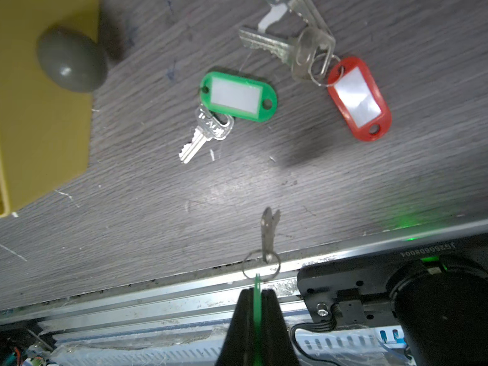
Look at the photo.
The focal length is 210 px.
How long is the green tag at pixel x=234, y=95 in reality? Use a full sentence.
End to end, the green tag at pixel x=234, y=95 spans about 4.9 cm.
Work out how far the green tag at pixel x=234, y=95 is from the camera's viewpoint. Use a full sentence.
The depth of the green tag at pixel x=234, y=95 is 12.9 cm.
